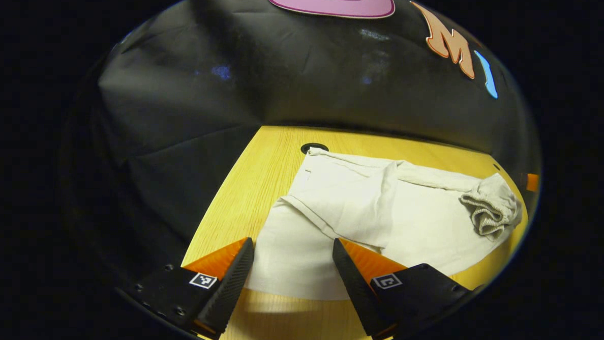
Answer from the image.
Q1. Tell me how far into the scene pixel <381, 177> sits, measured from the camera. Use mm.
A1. approx. 144 mm

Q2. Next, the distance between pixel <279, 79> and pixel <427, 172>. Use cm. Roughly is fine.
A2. approx. 22 cm

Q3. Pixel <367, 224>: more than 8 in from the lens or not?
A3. no

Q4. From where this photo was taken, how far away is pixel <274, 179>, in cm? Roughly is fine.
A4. approx. 15 cm

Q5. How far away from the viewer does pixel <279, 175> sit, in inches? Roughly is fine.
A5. approx. 6 in

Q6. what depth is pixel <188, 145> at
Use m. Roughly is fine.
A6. approx. 0.19 m

